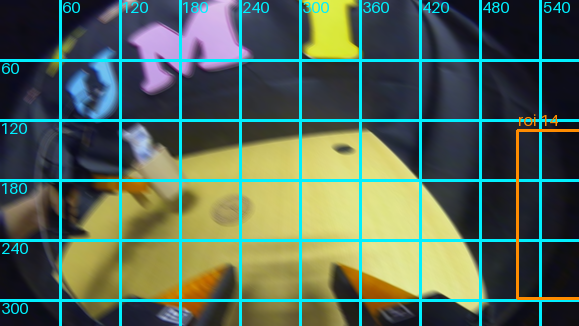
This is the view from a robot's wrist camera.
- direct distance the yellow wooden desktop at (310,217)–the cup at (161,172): 30 cm
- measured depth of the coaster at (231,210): 38 cm
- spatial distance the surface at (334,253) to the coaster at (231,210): 24 cm
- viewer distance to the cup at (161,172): 29 cm
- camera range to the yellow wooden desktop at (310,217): 33 cm
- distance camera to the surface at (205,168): 58 cm
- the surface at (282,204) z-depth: 38 cm
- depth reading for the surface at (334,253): 25 cm
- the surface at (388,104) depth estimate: 54 cm
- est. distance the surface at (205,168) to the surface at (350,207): 47 cm
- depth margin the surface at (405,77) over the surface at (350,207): 13 cm
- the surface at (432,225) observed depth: 25 cm
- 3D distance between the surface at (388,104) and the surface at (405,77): 13 cm
